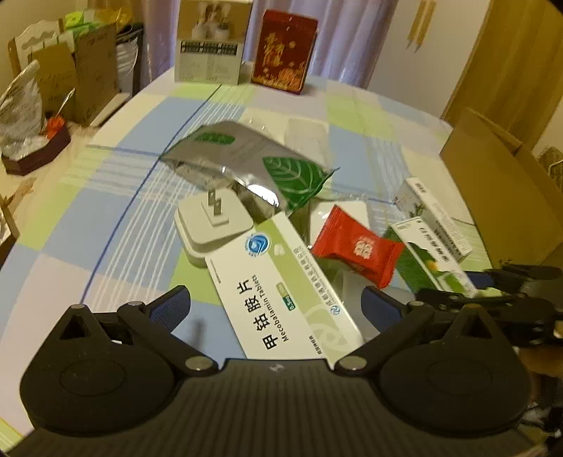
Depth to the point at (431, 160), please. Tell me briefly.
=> The camera sees the point at (431, 160) at a depth of 436 mm.
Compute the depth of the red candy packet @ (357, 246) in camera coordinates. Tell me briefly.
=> The camera is separated from the red candy packet @ (357, 246) by 198 mm.
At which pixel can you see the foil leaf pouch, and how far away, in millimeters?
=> (253, 165), 242 mm
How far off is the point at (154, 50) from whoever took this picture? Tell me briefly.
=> In this image, the depth of the point at (154, 50) is roughly 1151 mm.
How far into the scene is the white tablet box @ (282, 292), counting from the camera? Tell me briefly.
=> From the viewpoint of this photo, the white tablet box @ (282, 292) is 168 mm away.
